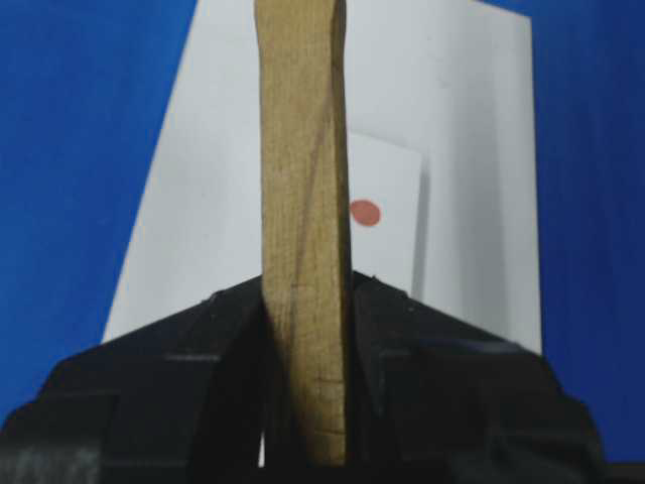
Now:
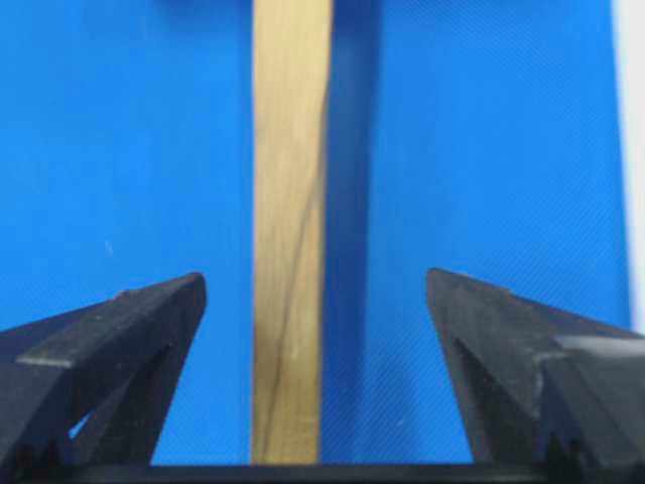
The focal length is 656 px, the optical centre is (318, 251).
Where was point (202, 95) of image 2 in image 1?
out of view
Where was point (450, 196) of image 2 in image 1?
out of view
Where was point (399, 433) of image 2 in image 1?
out of view
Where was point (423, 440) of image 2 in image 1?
out of view
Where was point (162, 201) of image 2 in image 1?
out of view
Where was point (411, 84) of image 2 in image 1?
out of view
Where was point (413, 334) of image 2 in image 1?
out of view
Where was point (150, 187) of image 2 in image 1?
out of view
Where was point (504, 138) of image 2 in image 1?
[21, 297]
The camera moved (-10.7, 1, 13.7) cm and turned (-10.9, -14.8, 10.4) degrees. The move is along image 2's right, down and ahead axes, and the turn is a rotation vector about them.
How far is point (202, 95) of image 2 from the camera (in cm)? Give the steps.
In image 1: out of view, so can't triangulate
Estimated depth: about 20.2 cm
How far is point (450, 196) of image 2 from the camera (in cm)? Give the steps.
In image 1: out of view, so can't triangulate
Estimated depth: about 18.5 cm
